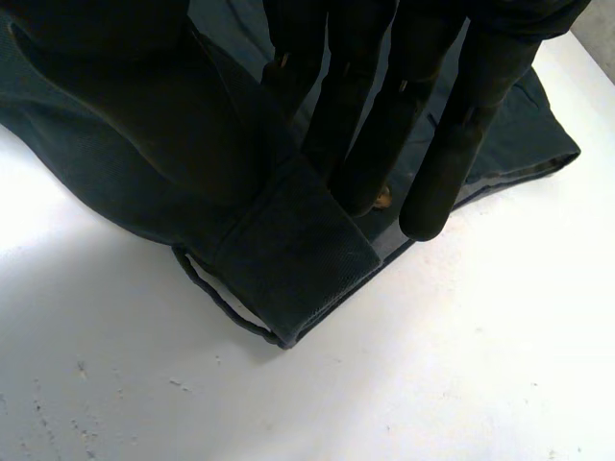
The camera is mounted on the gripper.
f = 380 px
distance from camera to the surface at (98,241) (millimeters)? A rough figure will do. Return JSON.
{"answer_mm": 146}
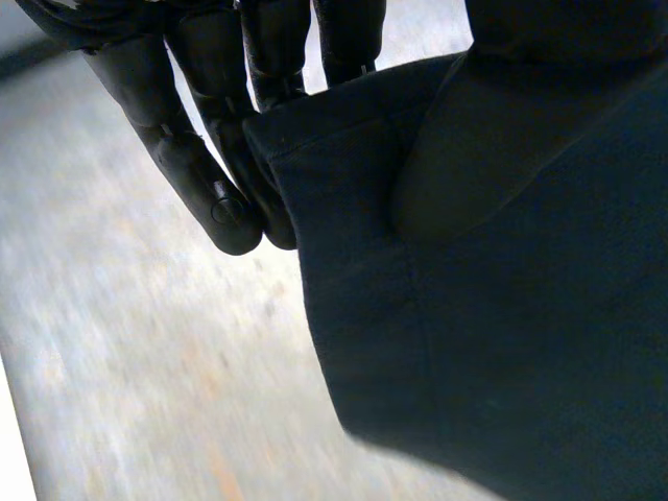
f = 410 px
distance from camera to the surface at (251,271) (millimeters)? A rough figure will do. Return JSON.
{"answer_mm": 641}
